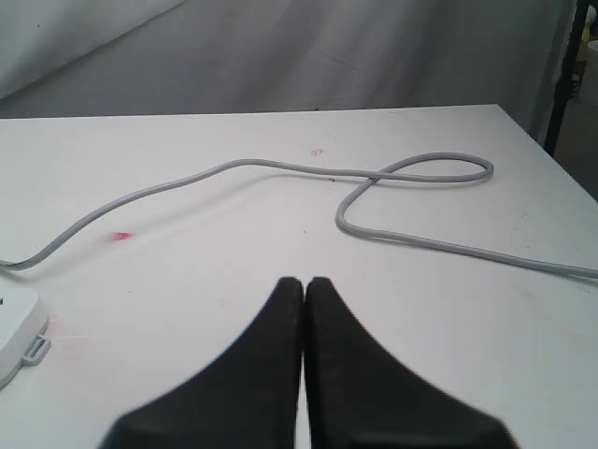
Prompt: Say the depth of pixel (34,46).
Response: roughly 828 millimeters

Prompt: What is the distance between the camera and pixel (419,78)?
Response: roughly 907 millimeters

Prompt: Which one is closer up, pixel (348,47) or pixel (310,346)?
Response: pixel (310,346)

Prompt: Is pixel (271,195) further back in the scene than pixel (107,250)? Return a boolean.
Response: true

